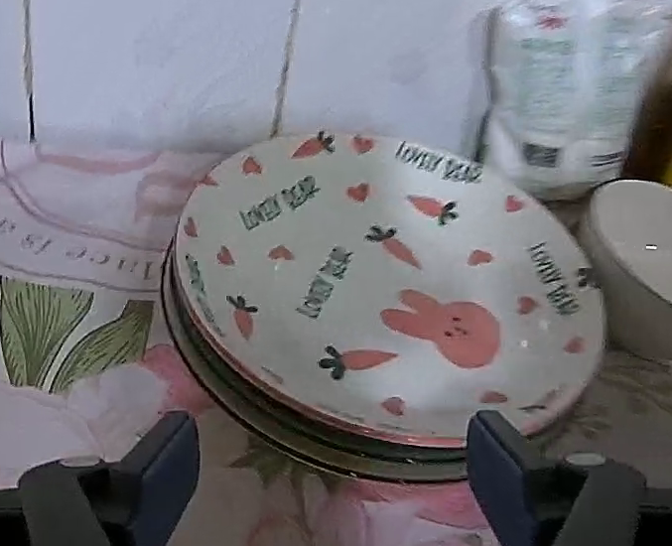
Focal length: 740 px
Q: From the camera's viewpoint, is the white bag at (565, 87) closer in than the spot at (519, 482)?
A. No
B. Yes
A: A
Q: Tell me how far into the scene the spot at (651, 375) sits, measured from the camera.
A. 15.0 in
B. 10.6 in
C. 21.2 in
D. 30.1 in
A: A
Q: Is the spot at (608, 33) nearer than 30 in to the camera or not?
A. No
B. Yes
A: B
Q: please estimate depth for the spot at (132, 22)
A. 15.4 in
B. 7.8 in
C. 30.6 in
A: A
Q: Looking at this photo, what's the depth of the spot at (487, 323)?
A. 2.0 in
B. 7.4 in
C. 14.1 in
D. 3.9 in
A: C
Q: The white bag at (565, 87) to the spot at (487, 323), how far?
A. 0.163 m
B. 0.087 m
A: A
